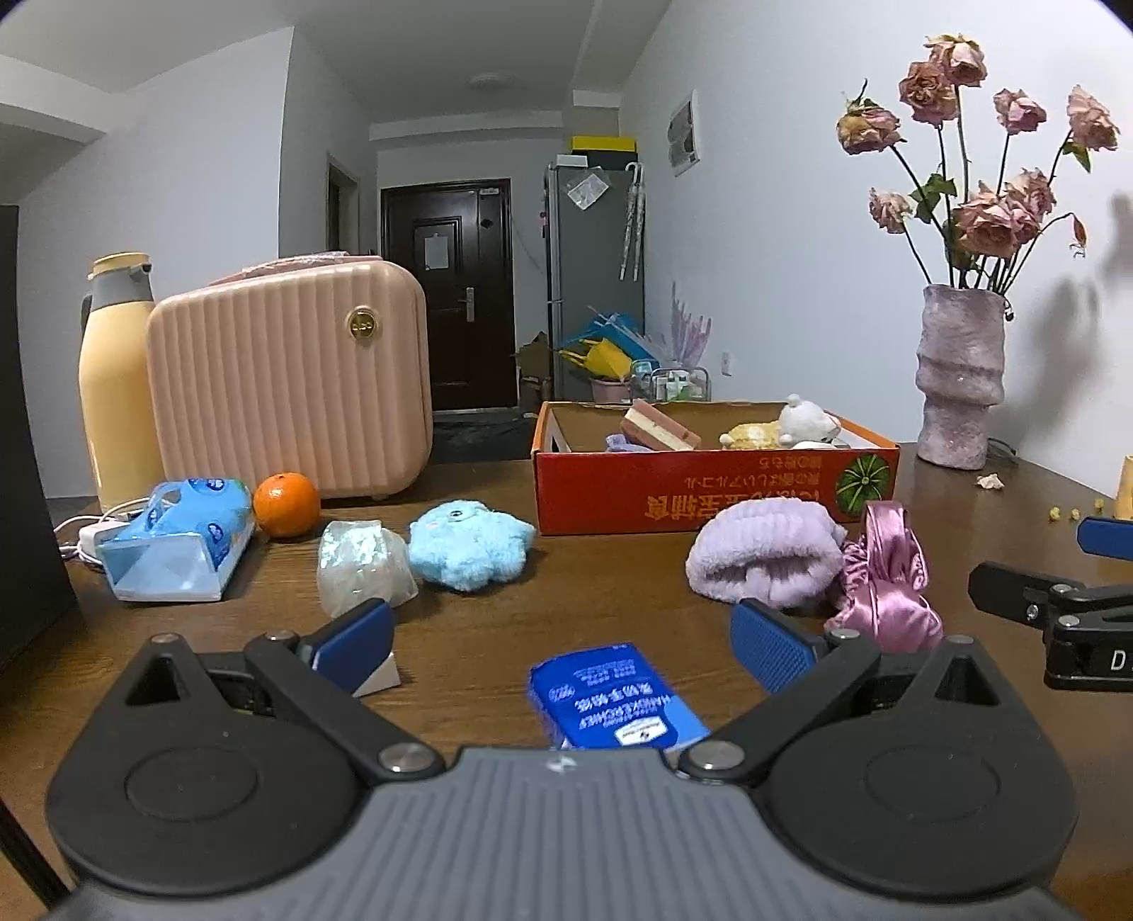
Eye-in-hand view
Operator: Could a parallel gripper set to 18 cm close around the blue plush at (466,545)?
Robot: Yes.
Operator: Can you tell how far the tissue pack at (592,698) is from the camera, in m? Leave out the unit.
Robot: 0.207
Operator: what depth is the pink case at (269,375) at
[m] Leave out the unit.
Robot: 0.444
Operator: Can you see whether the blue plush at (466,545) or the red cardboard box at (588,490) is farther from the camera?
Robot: red cardboard box
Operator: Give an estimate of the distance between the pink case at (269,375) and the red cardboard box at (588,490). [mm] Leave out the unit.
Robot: 319
